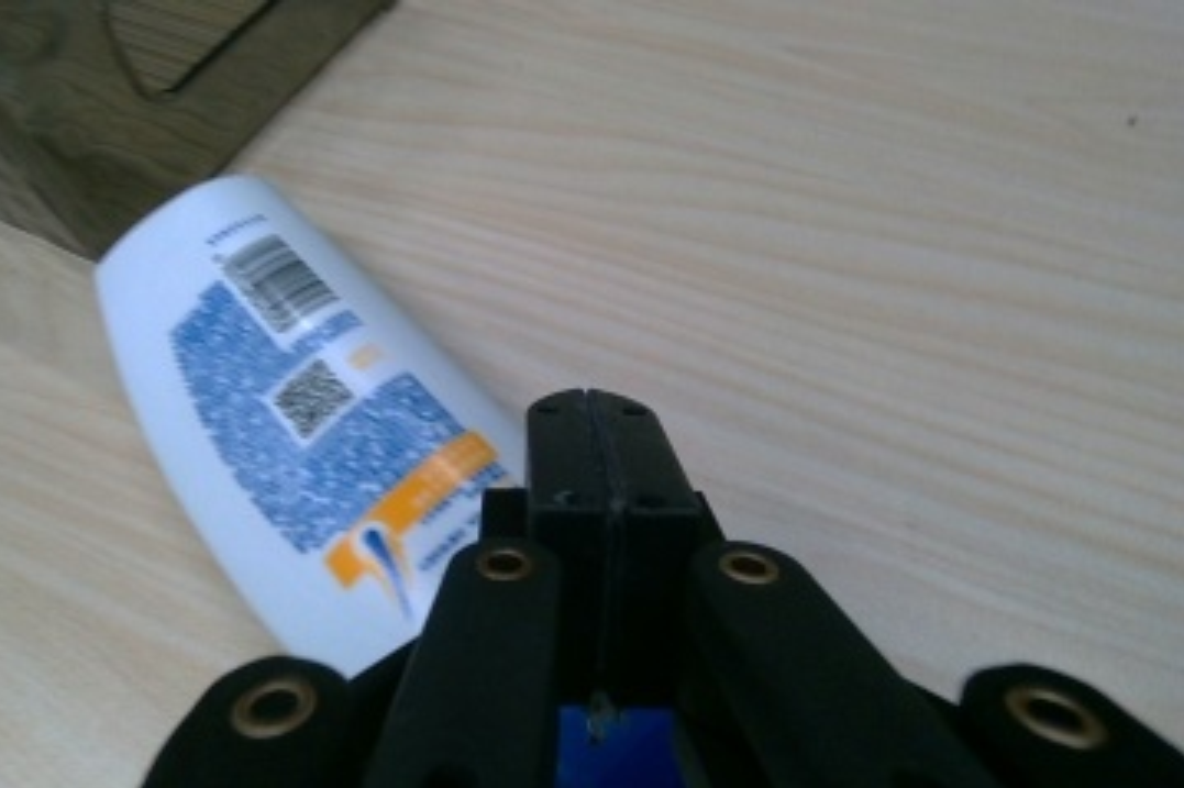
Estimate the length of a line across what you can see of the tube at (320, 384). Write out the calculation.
Physical size ≈ 5.9 cm
Endpoints: (189, 516), (397, 308)
Size in the image = √((397 - 189)² + (516 - 308)²) = 294 px
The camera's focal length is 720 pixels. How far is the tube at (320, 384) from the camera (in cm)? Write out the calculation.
Distance = focal length · physical size / size in the image = 720 · 5.9 / 294 = 14.4 cm
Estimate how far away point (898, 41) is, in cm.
23.2
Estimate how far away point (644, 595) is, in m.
0.08
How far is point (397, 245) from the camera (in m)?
0.20
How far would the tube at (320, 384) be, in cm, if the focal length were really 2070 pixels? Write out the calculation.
Distance = focal length · physical size / size in the image = 2070 · 5.9 / 294 = 41.5 cm
